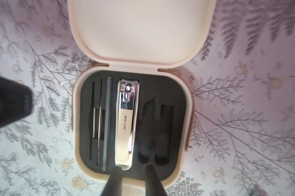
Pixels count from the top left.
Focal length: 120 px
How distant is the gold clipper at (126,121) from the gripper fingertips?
approximately 4.2 cm
